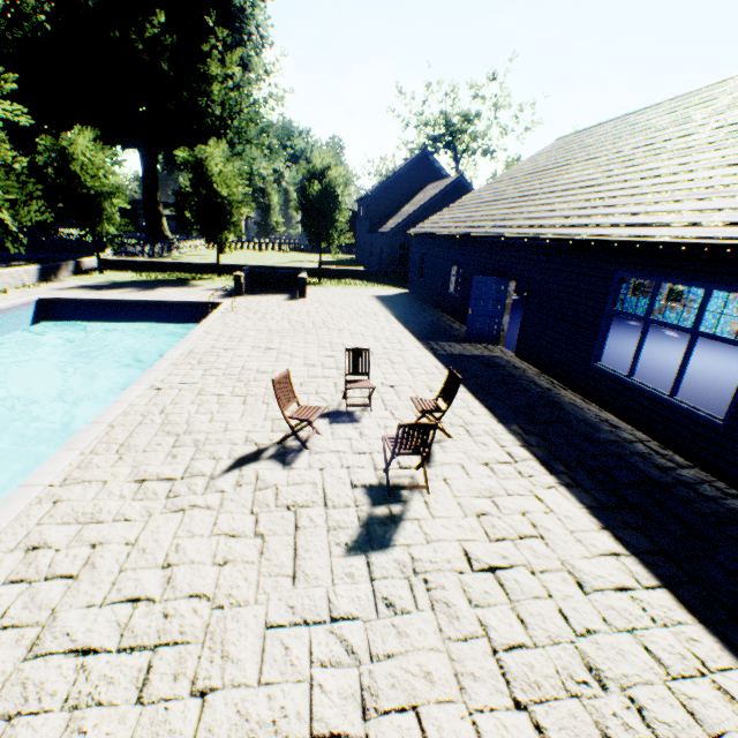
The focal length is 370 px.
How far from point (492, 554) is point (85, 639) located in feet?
12.9

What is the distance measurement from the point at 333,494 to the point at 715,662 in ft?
13.1

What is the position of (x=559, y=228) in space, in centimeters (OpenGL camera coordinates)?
(483, 355, -934)

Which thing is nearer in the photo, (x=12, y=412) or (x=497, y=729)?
(x=497, y=729)

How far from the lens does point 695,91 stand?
35.5ft

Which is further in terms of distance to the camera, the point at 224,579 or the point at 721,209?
the point at 721,209

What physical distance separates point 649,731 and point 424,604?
1.79 meters

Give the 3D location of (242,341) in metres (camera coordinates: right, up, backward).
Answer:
(-3.84, 0.83, -11.23)

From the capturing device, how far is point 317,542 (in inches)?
165

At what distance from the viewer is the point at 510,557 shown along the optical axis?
13.6ft

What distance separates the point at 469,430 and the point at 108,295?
57.3ft

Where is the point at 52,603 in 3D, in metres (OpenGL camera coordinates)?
(-2.89, -2.14, -3.37)

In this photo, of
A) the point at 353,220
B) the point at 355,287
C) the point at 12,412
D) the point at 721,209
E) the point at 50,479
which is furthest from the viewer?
the point at 353,220

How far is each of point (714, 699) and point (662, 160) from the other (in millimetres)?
10389

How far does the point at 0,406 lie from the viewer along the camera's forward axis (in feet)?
35.8

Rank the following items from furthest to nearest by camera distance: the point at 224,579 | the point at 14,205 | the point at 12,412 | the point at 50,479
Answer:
the point at 14,205, the point at 12,412, the point at 50,479, the point at 224,579

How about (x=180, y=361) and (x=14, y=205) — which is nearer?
(x=180, y=361)

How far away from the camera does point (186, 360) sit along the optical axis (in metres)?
9.47

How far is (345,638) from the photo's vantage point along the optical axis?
322cm

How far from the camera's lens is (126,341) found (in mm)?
16734

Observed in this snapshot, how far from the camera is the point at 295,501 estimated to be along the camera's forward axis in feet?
15.8

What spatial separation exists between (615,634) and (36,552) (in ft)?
18.9

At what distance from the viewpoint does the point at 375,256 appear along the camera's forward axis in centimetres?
3434
